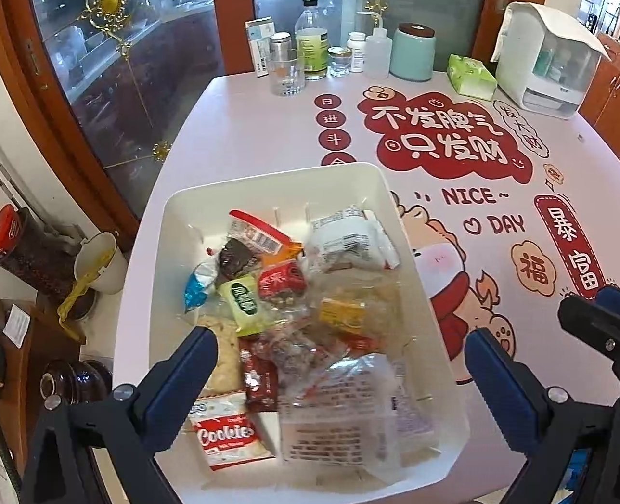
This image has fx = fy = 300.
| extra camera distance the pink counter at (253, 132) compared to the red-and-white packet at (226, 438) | 27 cm |
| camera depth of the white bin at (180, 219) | 32 cm |
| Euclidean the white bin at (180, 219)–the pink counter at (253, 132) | 25 cm |
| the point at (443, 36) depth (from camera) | 57 cm |
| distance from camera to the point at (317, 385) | 21 cm |
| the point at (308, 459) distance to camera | 19 cm |
